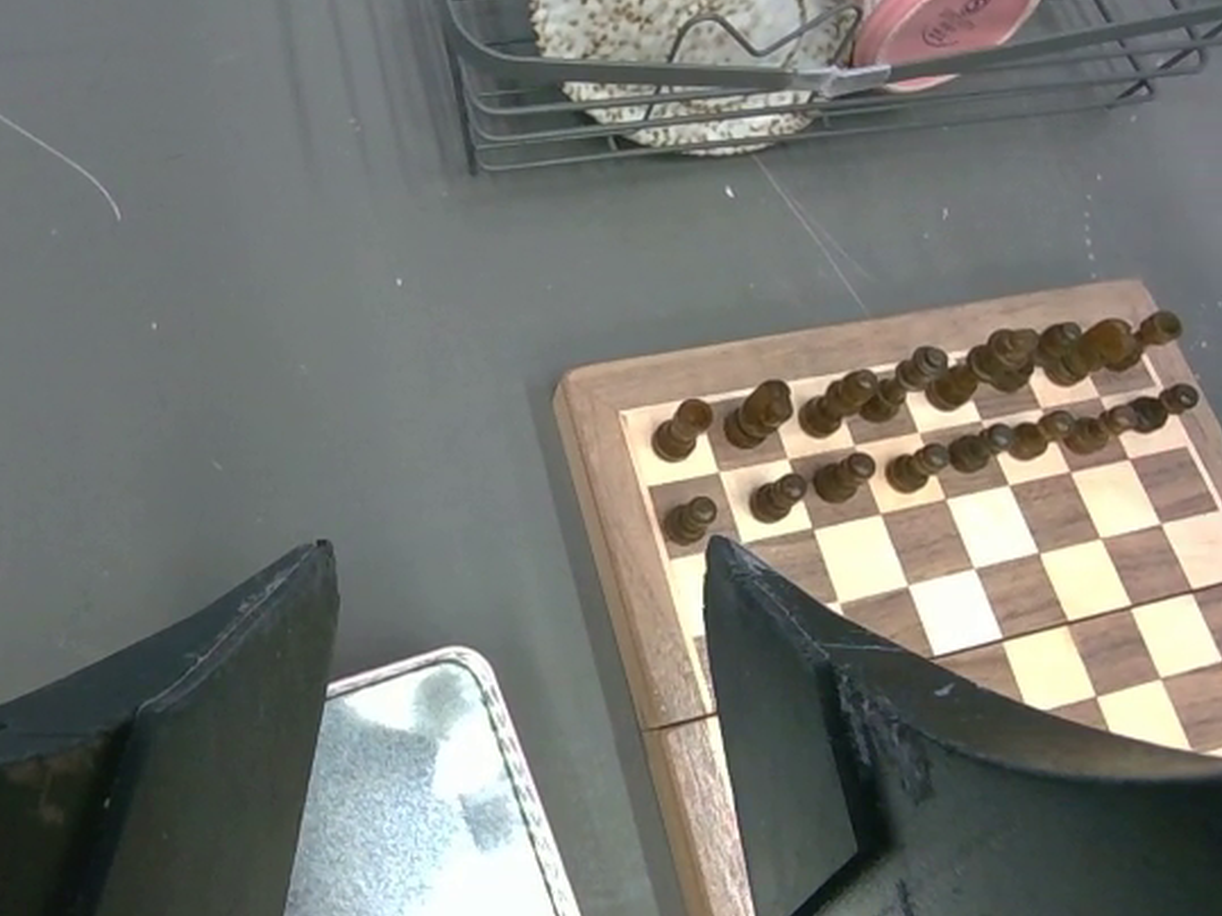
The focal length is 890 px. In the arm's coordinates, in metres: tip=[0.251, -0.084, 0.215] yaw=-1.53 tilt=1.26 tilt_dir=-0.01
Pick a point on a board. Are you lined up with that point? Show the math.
Board: at (1059, 574)
Spot straight below the gripper: (453, 698)
Gap right in the picture: about 0.243 m
Gap up in the picture: about 0.048 m
Picture right, in the arm's axes = (cos(yaw), sin(yaw)) = (cos(-1.53), sin(-1.53)) = (0.041, -0.999)
Picture up, in the arm's axes = (-sin(yaw), cos(yaw)) = (0.999, 0.041)
Move = gap right * picture right + gap up * picture up = 0.243 * (0.041, -0.999) + 0.048 * (0.999, 0.041) = (0.058, -0.241) m
Target = tip + move = (0.251, -0.084) + (0.058, -0.241) = (0.309, -0.325) m
Length of the move = sqrt(0.058^2 + (-0.241)^2) = 0.248 m
Lined up (within 0.02 m)? 0.248 >= 0.02, so no
